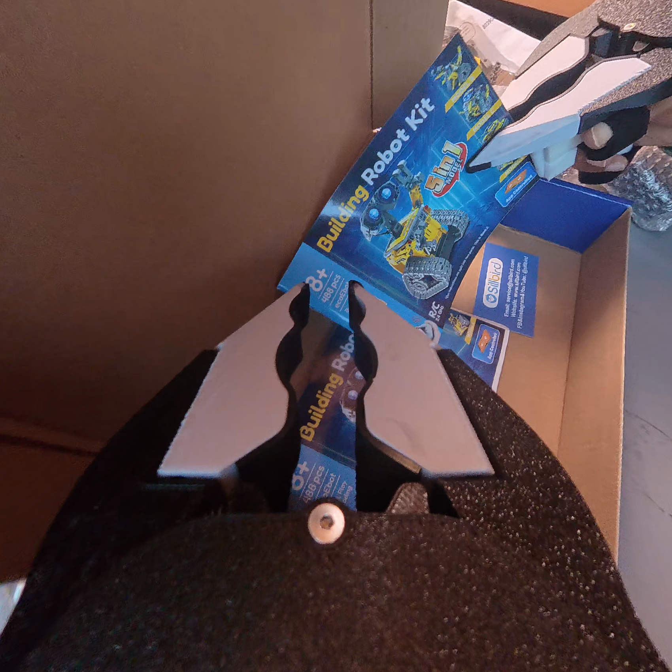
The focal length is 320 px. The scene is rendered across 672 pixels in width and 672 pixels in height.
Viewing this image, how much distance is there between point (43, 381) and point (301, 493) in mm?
155

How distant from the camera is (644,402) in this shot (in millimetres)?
246

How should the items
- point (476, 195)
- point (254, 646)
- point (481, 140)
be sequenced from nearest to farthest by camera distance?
1. point (254, 646)
2. point (481, 140)
3. point (476, 195)

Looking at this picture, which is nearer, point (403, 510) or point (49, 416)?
point (403, 510)

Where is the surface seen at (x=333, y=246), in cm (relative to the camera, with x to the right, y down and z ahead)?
(-0.1, -6.3, 21.9)

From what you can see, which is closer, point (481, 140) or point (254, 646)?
point (254, 646)

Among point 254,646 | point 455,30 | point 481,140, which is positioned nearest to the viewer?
point 254,646

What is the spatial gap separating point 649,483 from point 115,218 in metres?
0.343

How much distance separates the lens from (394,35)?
0.216m

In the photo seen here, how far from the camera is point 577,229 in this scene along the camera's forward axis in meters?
0.281

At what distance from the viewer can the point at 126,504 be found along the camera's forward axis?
0.196ft

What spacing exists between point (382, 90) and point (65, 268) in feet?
0.869

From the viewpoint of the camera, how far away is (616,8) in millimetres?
191

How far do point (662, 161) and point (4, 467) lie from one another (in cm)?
49.1

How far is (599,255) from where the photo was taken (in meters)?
0.267

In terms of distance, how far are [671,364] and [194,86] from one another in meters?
0.372

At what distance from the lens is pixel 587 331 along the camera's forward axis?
24.5 cm

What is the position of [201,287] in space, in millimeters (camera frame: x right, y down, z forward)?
(-65, -24, 154)

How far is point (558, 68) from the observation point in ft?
0.658

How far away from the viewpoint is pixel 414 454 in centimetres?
6.9

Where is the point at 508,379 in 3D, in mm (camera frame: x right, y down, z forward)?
(134, 32, 247)

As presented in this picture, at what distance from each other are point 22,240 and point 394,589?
0.392 ft

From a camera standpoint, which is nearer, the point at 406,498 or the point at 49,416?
the point at 406,498
